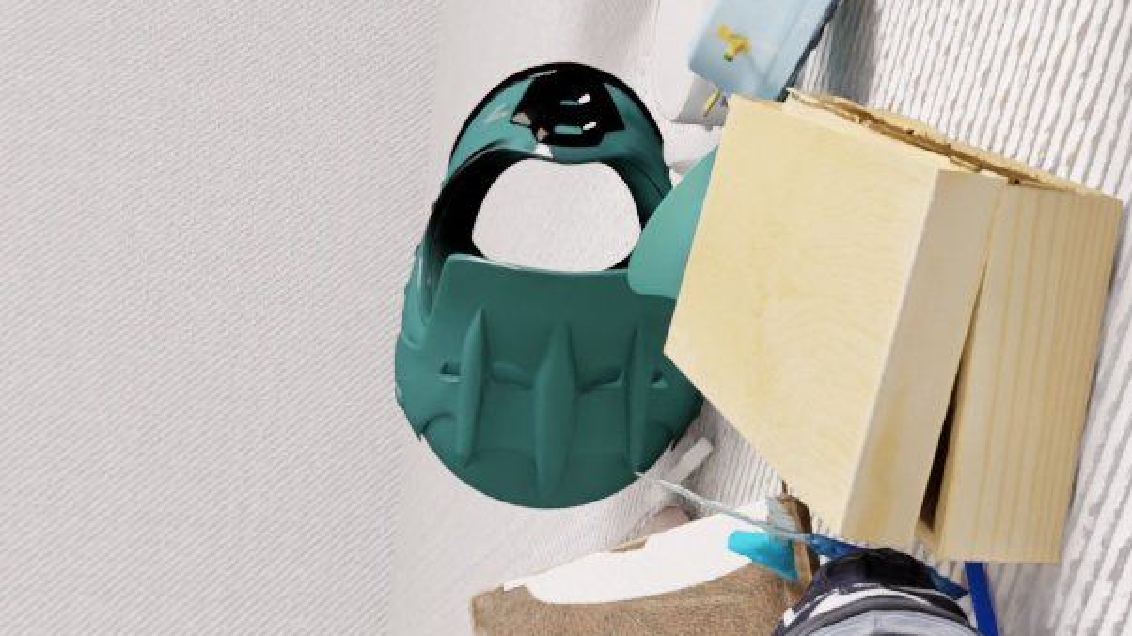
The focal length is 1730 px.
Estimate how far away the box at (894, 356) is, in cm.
64.9
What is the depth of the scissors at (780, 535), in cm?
61.0
